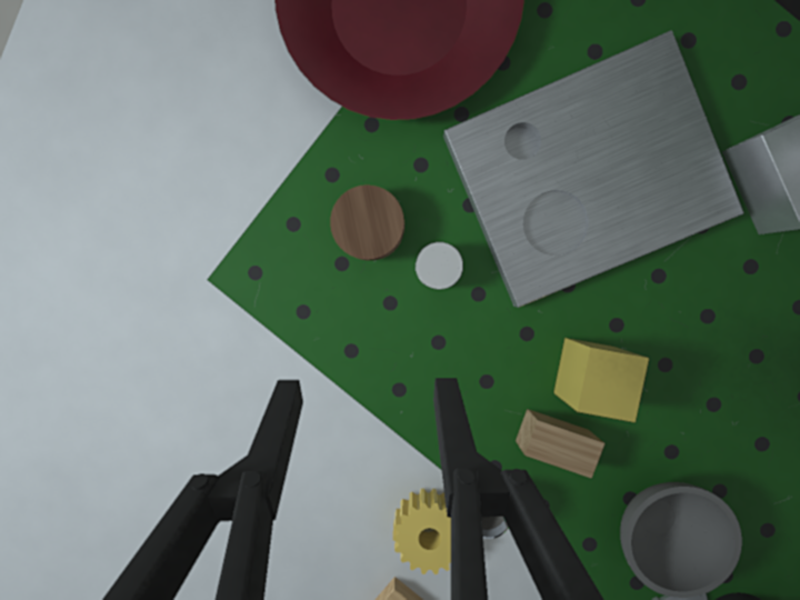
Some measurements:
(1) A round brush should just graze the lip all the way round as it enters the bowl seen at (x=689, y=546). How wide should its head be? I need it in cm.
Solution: 7.2 centimeters
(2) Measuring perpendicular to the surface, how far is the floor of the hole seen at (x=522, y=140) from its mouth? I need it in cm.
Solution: 1.1 centimeters
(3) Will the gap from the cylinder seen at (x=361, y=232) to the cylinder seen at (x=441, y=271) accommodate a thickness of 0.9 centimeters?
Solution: yes
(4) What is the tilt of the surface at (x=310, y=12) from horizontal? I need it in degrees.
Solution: 22°
